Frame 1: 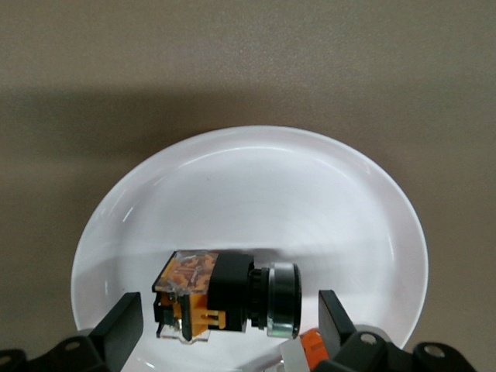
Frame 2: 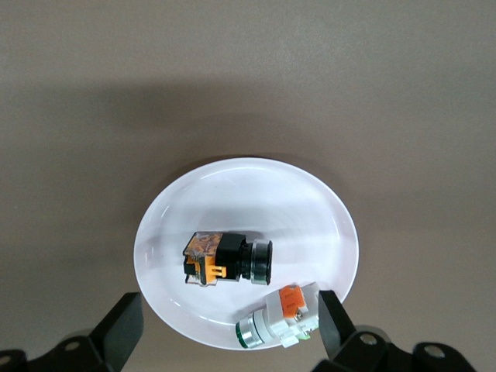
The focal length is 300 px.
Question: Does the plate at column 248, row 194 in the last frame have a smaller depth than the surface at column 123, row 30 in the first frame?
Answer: No.

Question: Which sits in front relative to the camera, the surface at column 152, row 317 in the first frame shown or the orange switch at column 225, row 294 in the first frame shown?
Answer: The orange switch at column 225, row 294 in the first frame shown.

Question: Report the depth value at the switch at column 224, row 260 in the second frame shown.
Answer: 22.1 cm.

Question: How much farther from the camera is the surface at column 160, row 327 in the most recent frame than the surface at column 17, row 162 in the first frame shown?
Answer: 14.5 cm.

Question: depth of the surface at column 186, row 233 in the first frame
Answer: 15.8 cm.

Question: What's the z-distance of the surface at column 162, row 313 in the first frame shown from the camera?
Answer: 13.4 cm.

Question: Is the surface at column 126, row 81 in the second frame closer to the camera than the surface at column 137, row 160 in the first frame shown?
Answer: No.

